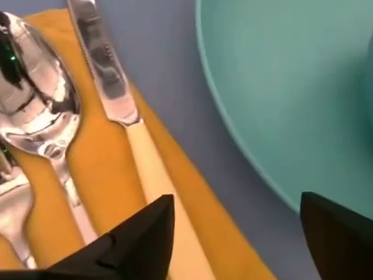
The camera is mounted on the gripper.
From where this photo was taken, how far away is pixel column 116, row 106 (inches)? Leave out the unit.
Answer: 5.9
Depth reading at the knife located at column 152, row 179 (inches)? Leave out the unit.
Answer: 5.4
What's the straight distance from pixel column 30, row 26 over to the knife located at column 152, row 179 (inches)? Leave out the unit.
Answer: 3.4
